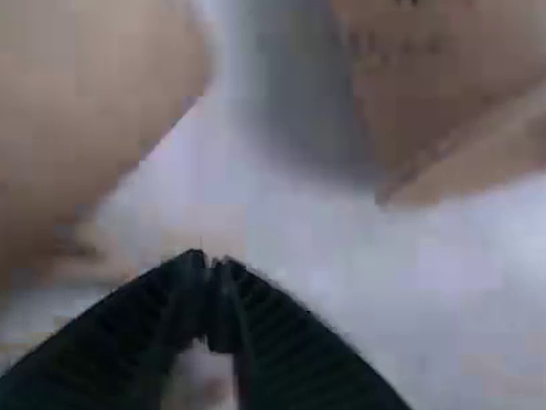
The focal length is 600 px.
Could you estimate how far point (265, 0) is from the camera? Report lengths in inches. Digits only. 6.0
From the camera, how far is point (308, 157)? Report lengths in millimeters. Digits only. 146
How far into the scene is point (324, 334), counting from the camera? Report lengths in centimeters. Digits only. 10.7
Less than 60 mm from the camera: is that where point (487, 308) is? no
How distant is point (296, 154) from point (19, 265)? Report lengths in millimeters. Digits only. 70
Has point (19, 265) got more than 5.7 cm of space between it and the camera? yes
